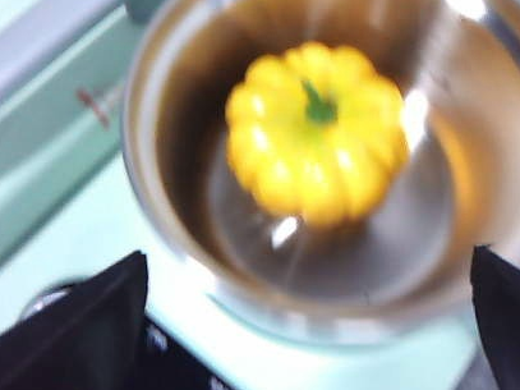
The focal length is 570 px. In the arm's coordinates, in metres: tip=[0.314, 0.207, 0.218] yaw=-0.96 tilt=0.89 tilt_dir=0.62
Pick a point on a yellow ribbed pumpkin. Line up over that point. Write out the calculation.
Yellow ribbed pumpkin: pixel (317, 132)
Spot straight below the gripper: (310, 320)
Error right in the picture ~ 0.003 m
Error up in the picture ~ 0.079 m
Picture right, in the arm's axes = (cos(yaw), sin(yaw)) = (cos(-0.96), sin(-0.96)) = (0.574, -0.819)
Picture up, in the arm's axes = (-sin(yaw), cos(yaw)) = (0.819, 0.574)
Move = error right * picture right + error up * picture up = 0.003 * (0.574, -0.819) + 0.079 * (0.819, 0.574) = (0.066, 0.043) m
New position = tip + move = (0.314, 0.207) + (0.066, 0.043) = (0.380, 0.250) m
Distance to move = sqrt(0.066**2 + 0.043**2) = 0.079 m
Lined up before moving (within 0.02 m)? 0.079 >= 0.02, so no
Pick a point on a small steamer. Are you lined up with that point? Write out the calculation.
Small steamer: pixel (489, 145)
Spot straight below the gripper: (310, 320)
Error right in the picture ~ 0.074 m
Error up in the picture ~ 0.079 m
Picture right, in the arm's axes = (cos(yaw), sin(yaw)) = (cos(-0.96), sin(-0.96)) = (0.574, -0.819)
Picture up, in the arm's axes = (-sin(yaw), cos(yaw)) = (0.819, 0.574)
Move = error right * picture right + error up * picture up = 0.074 * (0.574, -0.819) + 0.079 * (0.819, 0.574) = (0.107, -0.015) m
New position = tip + move = (0.314, 0.207) + (0.107, -0.015) = (0.421, 0.192) m
Distance to move = sqrt(0.107**2 + (-0.015)**2) = 0.108 m
Lined up (within 0.02 m)? 0.108 >= 0.02, so no
